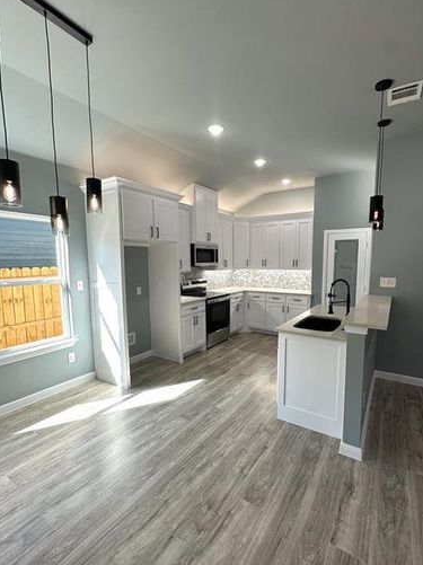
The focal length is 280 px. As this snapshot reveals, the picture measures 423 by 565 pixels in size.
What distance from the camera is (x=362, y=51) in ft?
6.55

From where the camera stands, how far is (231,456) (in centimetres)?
230

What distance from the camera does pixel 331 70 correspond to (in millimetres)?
2212

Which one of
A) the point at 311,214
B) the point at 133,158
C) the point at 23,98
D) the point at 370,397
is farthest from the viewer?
the point at 311,214

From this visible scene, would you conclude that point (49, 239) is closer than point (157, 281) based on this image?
Yes

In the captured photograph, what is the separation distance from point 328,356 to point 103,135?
331 centimetres

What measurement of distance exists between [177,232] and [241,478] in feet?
10.5

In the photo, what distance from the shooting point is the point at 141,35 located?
6.15 feet

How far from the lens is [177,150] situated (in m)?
3.93

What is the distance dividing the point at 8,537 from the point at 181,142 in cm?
392

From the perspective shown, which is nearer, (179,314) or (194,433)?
(194,433)

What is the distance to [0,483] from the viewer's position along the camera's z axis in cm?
209

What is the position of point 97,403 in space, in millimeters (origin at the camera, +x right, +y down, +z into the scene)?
(-1310, 1393, 3252)

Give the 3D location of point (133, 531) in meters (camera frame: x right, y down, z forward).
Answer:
(-0.47, 1.50, 1.67)

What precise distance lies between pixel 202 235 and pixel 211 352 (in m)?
2.10

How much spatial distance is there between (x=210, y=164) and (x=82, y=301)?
277 centimetres

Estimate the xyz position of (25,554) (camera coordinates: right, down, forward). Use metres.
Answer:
(-1.04, 1.53, 1.57)

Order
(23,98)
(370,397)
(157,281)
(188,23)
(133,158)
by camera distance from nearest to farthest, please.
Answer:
1. (188,23)
2. (23,98)
3. (370,397)
4. (133,158)
5. (157,281)

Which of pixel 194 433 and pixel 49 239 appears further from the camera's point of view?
pixel 49 239

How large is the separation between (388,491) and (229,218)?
17.0ft

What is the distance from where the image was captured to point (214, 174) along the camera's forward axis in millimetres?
4864

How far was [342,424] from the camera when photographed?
2.43 meters

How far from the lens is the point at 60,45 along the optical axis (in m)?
1.96
